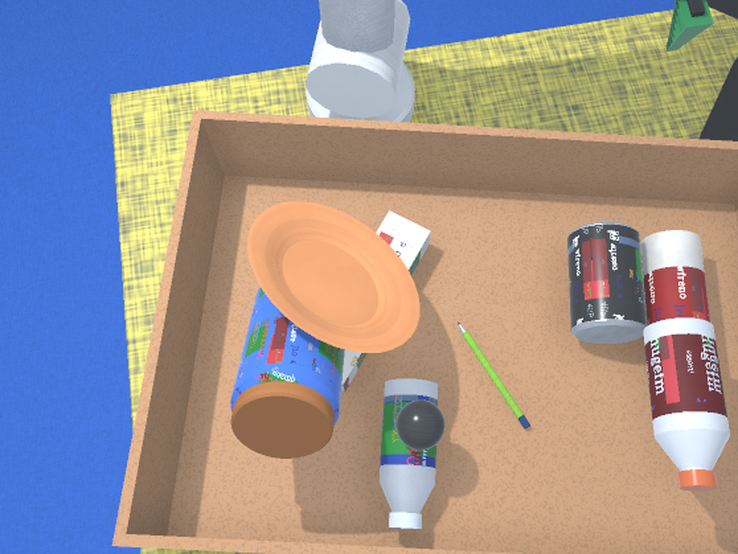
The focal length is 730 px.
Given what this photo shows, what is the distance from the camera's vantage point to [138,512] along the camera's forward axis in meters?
0.614

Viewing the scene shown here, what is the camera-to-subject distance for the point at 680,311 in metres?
0.705

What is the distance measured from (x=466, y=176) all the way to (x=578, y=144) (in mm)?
131

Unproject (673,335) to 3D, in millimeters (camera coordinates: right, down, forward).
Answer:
(272, 52, 640)

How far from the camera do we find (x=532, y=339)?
2.488 feet

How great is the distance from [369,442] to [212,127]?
0.351 meters

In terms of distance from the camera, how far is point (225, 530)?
2.295 feet

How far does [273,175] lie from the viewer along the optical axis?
0.822 meters

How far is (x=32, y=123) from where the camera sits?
1565 mm

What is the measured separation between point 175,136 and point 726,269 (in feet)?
2.101

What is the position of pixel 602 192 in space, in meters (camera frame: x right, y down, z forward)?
(0.263, -0.096, 0.805)

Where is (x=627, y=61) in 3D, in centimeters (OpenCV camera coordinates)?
(32.2, -26.8, 88.2)

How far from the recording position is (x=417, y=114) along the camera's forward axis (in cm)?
85.9

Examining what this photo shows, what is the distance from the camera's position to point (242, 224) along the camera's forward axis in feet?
2.656

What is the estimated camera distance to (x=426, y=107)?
862 millimetres

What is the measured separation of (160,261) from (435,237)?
29.9 centimetres
